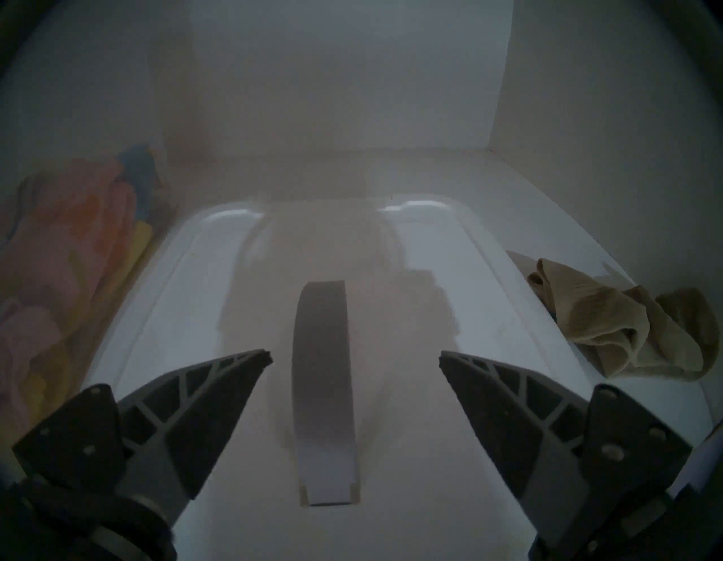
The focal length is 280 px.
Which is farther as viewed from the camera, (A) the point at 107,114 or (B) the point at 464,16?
(B) the point at 464,16

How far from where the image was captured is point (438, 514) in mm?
101

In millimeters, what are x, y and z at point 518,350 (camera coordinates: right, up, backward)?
(100, -46, -162)

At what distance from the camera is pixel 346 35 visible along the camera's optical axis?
0.348 m

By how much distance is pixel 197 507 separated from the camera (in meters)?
0.100

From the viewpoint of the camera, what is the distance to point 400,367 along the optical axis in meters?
0.155

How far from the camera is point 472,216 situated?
0.273m

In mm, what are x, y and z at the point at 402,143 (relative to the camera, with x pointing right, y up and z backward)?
(79, 233, -467)

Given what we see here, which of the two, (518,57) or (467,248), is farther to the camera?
(518,57)

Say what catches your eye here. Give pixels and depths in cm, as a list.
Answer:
- socks (621, 332): 14.2 cm

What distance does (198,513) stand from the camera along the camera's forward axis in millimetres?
98

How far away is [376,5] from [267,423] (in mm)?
496

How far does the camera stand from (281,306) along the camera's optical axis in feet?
0.620

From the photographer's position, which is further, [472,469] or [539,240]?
[539,240]

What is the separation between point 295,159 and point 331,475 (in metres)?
0.429

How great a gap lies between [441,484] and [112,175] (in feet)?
1.009

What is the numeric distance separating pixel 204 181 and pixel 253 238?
207 mm

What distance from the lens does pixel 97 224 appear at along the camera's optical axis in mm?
175
